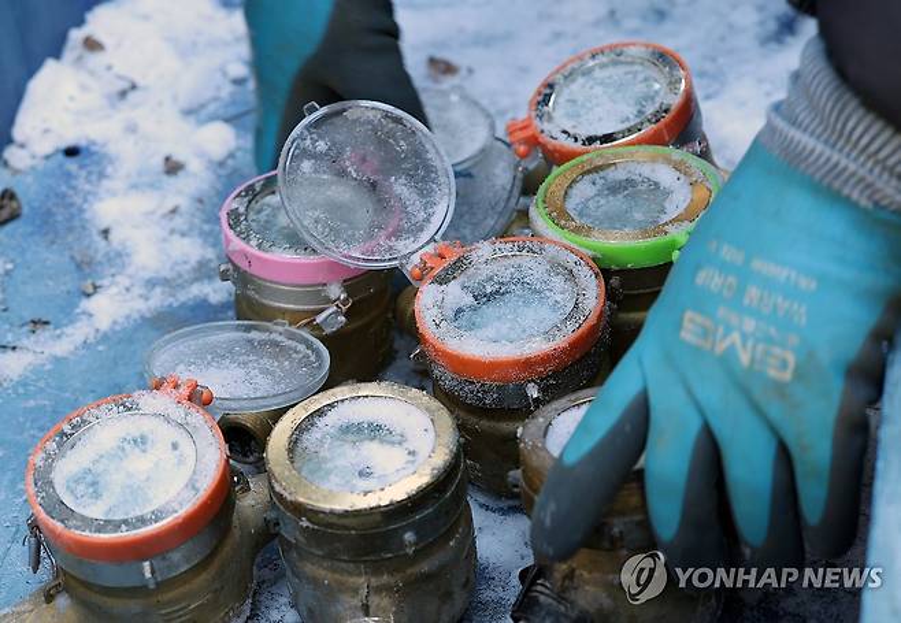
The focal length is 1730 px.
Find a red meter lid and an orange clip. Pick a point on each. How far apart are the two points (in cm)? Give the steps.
Red meter lid: pixel (129, 477), depth ≈ 67.6 cm
Orange clip: pixel (184, 389), depth ≈ 71.5 cm
Gap across the image ≈ 3.6 cm
Depth gap = 71.5 − 67.6 = 3.9 cm
Total distance = √(gap across the image² + depth gap²) = √(3.6² + 3.9²) = 5.3 cm
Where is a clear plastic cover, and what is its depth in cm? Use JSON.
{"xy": [244, 363], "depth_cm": 77.8}
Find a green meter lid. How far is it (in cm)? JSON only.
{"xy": [626, 203], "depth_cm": 79.0}
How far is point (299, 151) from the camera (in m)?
0.80
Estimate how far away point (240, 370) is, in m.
0.77
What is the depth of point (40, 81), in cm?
105.6
